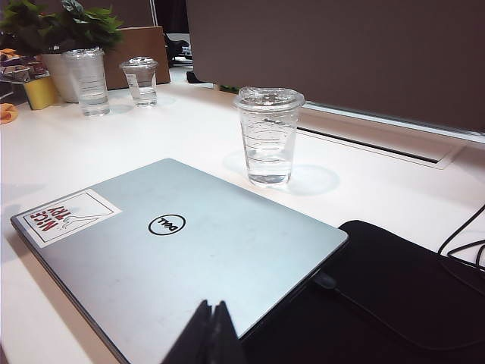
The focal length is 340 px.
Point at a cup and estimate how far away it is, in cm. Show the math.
Position in the image: (267, 137)
Endpoints: (267, 185), (270, 88)
Apparent size = √((270 - 267)² + (185 - 88)²) = 97 px
True size ≈ 13.6 cm
Depth = focal length · true size / apparent size = 340 · 13.6 / 97 = 47.7 cm
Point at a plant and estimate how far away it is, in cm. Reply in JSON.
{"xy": [61, 30], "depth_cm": 90.3}
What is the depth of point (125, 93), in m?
1.04
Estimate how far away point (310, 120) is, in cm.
75.6
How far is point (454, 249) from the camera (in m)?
0.35
